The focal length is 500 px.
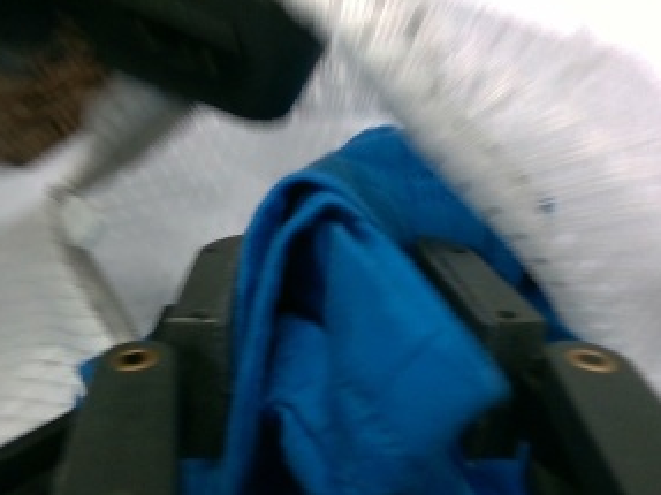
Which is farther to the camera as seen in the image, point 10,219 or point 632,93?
point 632,93

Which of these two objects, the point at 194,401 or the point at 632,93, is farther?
the point at 632,93

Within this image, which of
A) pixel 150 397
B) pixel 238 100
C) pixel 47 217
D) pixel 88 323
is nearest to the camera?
pixel 150 397

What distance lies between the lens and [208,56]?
0.246 ft

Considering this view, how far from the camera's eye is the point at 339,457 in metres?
0.069

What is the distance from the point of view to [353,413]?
0.230 feet

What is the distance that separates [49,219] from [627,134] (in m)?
0.250

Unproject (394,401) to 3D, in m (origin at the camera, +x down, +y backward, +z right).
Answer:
(0.020, -0.068, 0.008)

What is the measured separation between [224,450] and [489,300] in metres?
0.045

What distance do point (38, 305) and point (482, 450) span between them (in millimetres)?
157

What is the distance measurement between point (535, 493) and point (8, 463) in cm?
6.6

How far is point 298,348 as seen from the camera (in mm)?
79

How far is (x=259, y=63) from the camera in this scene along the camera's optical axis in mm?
77

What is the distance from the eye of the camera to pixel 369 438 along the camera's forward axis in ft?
0.222

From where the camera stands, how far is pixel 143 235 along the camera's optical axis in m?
0.188

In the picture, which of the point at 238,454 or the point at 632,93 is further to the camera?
the point at 632,93

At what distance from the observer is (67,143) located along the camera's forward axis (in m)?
0.226

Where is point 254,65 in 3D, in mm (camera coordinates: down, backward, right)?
(-28, -76, -12)

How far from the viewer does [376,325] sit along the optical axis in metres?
0.072

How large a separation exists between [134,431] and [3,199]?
19.6 cm

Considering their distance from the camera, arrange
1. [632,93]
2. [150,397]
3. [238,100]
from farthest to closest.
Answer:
1. [632,93]
2. [238,100]
3. [150,397]

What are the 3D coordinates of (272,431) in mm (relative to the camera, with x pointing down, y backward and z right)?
(27, -73, -9)

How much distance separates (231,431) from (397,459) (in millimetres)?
22
